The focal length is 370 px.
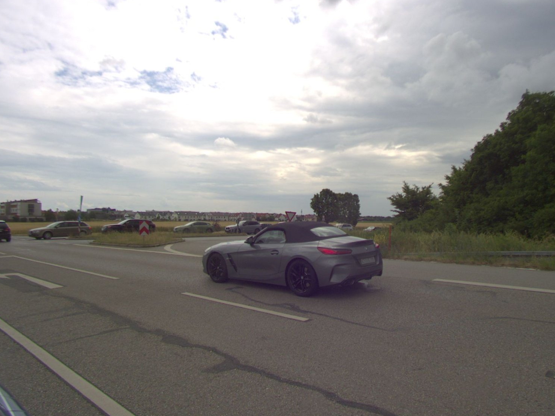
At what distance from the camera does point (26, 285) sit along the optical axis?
29.8ft

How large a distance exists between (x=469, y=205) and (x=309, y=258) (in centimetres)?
2158

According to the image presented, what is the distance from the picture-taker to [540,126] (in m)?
19.5

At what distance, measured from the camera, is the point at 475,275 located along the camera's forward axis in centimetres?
849

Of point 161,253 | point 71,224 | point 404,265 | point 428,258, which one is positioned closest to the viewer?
point 404,265

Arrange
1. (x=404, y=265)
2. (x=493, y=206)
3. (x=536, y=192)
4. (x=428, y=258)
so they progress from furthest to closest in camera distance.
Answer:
(x=493, y=206)
(x=536, y=192)
(x=428, y=258)
(x=404, y=265)

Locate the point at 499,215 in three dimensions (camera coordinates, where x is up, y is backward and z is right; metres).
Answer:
(-0.40, -19.56, 11.98)

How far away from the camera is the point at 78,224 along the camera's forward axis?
3022 centimetres

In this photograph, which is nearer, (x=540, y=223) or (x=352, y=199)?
(x=540, y=223)

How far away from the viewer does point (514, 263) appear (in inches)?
392

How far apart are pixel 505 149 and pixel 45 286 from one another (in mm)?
23834

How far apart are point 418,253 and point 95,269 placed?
983cm

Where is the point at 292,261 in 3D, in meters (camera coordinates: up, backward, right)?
(-0.95, -6.82, 0.29)

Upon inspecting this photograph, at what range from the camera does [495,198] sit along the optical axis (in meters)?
21.3

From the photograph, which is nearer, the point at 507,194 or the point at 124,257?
the point at 124,257

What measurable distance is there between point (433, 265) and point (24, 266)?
13.2 m

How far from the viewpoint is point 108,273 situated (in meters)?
10.7

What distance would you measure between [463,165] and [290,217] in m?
13.5

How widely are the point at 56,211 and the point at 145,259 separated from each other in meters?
31.3

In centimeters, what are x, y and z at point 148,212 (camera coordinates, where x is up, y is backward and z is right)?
(-25, -2032, -680)

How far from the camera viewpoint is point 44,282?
9.48m

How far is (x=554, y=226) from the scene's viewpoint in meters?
17.0
